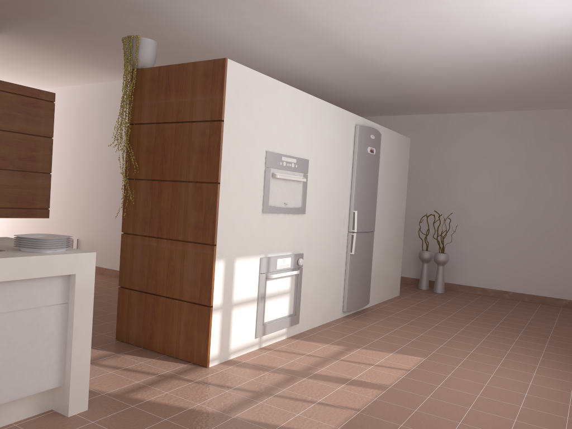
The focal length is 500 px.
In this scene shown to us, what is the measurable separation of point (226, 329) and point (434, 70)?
3.30 m

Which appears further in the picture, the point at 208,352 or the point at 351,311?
the point at 351,311

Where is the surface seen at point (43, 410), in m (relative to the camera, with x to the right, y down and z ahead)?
(-1.19, 0.96, 2.44)

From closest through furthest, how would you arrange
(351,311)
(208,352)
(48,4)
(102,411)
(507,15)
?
(102,411), (208,352), (507,15), (48,4), (351,311)

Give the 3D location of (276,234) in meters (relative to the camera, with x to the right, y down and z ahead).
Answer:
(-0.07, 0.15, 3.80)

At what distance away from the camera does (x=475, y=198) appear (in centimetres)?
683

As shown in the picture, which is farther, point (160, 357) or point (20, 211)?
point (20, 211)

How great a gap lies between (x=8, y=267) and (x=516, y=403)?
2835 mm

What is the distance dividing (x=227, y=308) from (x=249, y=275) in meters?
0.31

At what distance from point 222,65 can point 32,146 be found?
2.42m

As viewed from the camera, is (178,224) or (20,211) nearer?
(178,224)

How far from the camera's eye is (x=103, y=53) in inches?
199

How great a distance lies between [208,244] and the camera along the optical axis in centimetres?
324

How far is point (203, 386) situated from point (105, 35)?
10.7 feet

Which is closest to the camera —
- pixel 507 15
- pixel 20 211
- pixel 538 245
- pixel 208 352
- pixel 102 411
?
pixel 102 411

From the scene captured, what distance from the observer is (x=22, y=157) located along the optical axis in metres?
4.50

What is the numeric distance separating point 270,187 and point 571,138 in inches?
180

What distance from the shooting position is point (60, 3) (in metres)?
3.76

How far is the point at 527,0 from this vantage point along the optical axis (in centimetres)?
319

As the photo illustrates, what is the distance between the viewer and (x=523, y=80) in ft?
16.6

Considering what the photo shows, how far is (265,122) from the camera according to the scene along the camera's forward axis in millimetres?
3567

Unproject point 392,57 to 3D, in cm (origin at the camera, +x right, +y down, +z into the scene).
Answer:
(99, -145, 459)

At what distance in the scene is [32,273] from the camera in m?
2.20
